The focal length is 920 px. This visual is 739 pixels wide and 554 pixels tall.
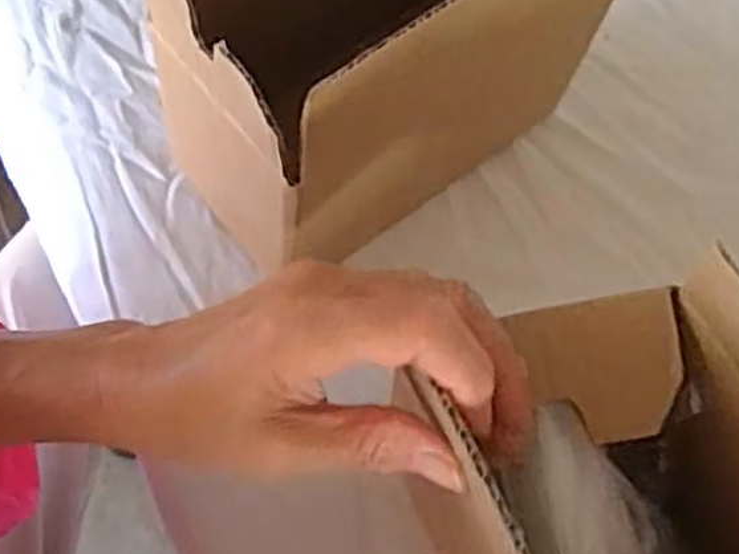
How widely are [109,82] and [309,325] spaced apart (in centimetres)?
27.4

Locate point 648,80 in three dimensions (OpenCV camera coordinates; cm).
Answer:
(14.5, -10.5, 51.2)

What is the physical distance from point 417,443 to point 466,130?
0.183 m

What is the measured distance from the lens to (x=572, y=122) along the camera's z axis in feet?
1.590

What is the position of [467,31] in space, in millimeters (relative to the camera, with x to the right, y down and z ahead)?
(33, -86, 325)

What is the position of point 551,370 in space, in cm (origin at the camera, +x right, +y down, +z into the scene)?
(5.8, 3.0, 31.3)

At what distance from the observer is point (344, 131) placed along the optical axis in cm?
31.4

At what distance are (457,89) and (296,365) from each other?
152 mm

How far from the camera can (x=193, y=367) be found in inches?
10.69

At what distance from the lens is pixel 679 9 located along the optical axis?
0.543 metres

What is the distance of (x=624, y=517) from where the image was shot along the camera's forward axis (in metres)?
0.314

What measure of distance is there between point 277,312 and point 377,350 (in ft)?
0.100

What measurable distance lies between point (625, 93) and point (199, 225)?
9.28 inches

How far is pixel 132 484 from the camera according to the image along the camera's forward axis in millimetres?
1001

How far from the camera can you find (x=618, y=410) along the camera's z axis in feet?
1.026

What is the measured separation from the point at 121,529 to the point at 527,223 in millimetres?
699

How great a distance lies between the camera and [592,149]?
48.3 cm

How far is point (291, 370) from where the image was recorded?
256mm
